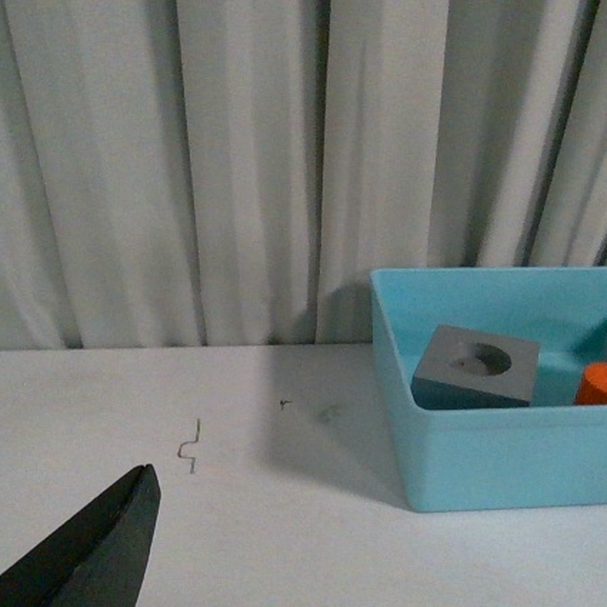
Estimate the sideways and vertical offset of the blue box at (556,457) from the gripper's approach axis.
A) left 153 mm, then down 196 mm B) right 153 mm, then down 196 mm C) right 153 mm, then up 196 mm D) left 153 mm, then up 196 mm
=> B
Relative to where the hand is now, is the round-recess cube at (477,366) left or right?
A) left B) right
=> B
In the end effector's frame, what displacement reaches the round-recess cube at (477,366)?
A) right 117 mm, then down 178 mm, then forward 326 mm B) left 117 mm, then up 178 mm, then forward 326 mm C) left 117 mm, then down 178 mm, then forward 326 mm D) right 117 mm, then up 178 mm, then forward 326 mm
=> A
